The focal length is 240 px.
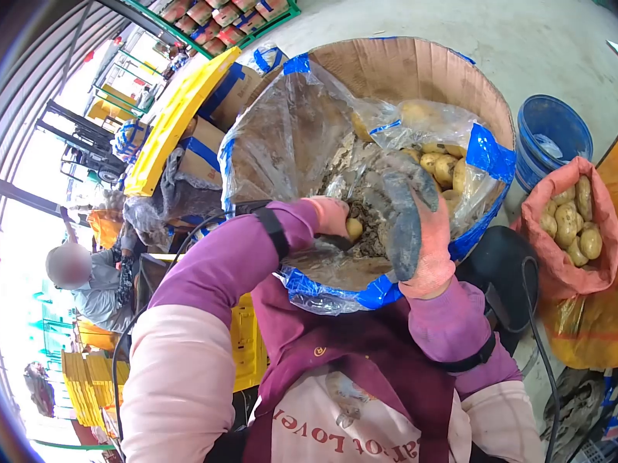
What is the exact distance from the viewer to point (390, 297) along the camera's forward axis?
25.6cm

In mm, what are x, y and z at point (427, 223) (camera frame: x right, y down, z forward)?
(105, -8, 194)

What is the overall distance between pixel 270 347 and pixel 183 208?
1.565 feet

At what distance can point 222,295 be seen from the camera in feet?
0.860

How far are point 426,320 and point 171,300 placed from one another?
27.0 cm

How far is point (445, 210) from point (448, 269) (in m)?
0.058

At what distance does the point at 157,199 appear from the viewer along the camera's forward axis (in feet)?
1.885

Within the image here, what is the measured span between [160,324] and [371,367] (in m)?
0.212

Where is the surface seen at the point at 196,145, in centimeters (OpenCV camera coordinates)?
(-33.9, -25.3, 62.1)

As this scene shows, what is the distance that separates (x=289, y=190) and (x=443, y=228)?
369 millimetres

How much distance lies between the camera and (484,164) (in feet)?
0.648

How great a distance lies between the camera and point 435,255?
0.638 ft

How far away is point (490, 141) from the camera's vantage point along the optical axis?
7.41 inches

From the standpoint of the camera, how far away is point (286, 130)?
44.6cm

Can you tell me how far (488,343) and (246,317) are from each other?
2.013ft

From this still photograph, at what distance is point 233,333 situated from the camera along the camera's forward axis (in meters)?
0.616

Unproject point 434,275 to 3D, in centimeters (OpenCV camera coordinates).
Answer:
(11.4, 4.1, 19.4)

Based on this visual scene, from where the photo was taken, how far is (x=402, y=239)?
0.679ft
